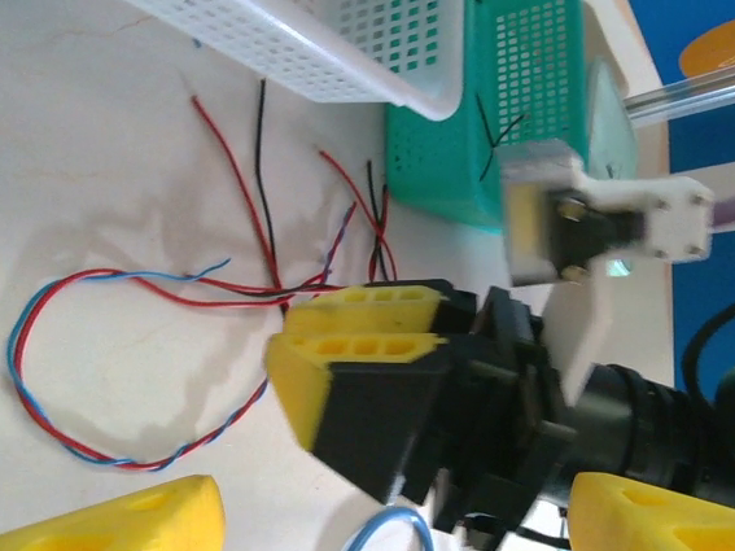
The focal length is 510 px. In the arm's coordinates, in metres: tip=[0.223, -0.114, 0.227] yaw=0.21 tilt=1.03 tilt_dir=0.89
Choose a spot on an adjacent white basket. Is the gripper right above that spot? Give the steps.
Adjacent white basket: at (336, 51)
Going straight down, the gripper lands at: (13, 429)
Error right in the picture ≈ 0.093 m
Error up in the picture ≈ 0.183 m
Picture right, in the arm's axes = (cos(yaw), sin(yaw)) = (cos(0.21), sin(0.21)) = (0.978, 0.208)
Picture up, in the arm's axes = (-sin(yaw), cos(yaw)) = (-0.208, 0.978)
Move = error right × picture right + error up × picture up = 0.093 × (0.978, 0.208) + 0.183 × (-0.208, 0.978) = (0.053, 0.198) m
Goal = tip + move = (0.223, -0.114) + (0.053, 0.198) = (0.276, 0.084) m
Distance to move = √(0.053² + 0.198²) = 0.205 m
Lined up (within 0.02 m)? 0.205 ≥ 0.02, so no
